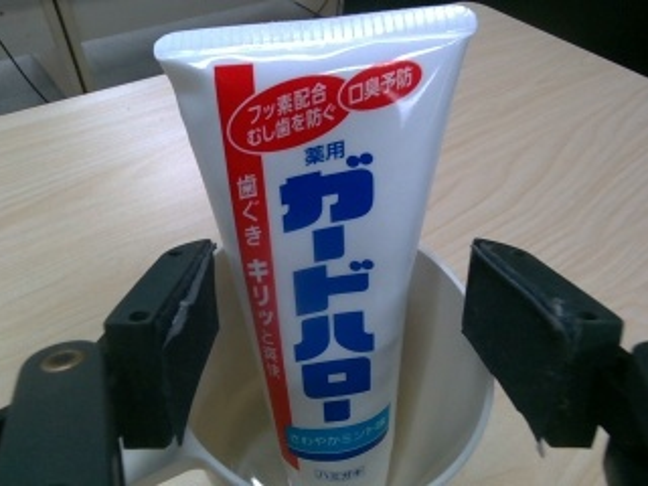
Q: For this image, is the spot at (146, 288) less than 40 millimeters away from the camera?
A: no
Q: Depth to the spot at (156, 90), please.
A: 336 millimeters
Q: The spot at (523, 45) and the white toothpaste tube at (327, 233): which of them is farther from the lens?
A: the spot at (523, 45)
Q: Which one is closer up, the spot at (122, 239) or the spot at (213, 114)?
A: the spot at (213, 114)
Q: The spot at (513, 63) is how far from the camera?
A: 422 millimeters
Q: How far does the camera sit from the spot at (646, 310)?
A: 241 millimeters
Q: Please estimate how far the white toothpaste tube at (327, 233) lies from the spot at (146, 288).
A: 38 millimeters
